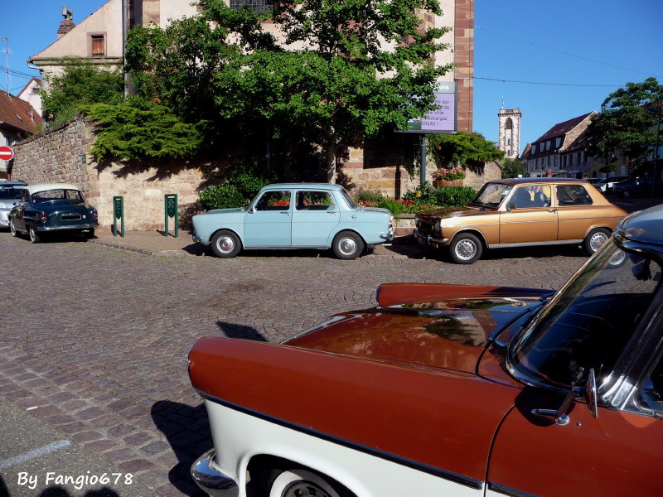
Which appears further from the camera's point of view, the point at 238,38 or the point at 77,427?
the point at 238,38

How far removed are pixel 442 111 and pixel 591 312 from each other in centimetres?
1692

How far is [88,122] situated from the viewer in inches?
717

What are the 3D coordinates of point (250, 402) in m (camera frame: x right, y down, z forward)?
(-0.32, 0.61, 2.27)

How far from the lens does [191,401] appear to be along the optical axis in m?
4.30

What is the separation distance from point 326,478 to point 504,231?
9776 millimetres

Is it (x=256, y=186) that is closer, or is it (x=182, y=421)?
(x=182, y=421)

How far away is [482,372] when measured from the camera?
205cm

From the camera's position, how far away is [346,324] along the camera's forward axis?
9.64 ft

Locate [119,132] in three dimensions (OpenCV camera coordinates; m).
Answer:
(-6.57, -3.59, 17.66)

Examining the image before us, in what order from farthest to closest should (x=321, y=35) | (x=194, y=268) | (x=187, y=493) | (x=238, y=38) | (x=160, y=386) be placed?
(x=238, y=38), (x=321, y=35), (x=194, y=268), (x=160, y=386), (x=187, y=493)

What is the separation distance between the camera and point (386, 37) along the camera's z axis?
45.8ft

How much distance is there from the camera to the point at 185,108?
1789 cm

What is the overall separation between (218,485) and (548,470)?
1403mm

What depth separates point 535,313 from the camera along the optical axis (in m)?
2.50

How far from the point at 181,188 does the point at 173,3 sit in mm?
6444

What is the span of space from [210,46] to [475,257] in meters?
9.46

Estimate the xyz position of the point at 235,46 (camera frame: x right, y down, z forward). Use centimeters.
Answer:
(-261, -549, 1549)

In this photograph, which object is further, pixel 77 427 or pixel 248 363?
pixel 77 427

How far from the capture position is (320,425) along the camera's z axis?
208 centimetres

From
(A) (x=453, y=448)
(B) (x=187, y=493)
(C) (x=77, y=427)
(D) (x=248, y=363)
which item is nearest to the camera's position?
(A) (x=453, y=448)

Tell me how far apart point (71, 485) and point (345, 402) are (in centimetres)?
195

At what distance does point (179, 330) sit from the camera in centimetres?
631
